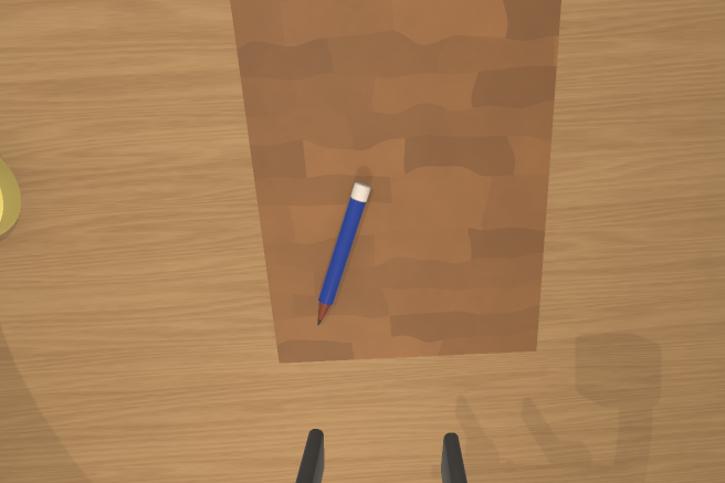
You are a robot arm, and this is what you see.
Distance from the jaw tips to the marker along the approach axis? Give it in cm. Number only.
Answer:
24.6
Report the horizontal and vertical correction that brings the gripper in line with point (134,148). Give it in cm. Number only. Positive means left and down.
Answer:
[+22.2, -8.1]
Sideways and up-down adjustment to point the claw at point (332,177)? Give it in cm. Number only. Count left and down as positive.
Answer:
[+5.2, -5.6]
Is the marker positioned to the left or right of the gripper in this frame?
Answer:
left
By how much should the gripper move forward to bring its tips level with point (670,334)? Give it in cm. Number only.
Answer:
26.7
How far ahead, along the approach direction, is point (332,177) from the gripper fingers? Give it in cm. Number only.
Answer:
26.4
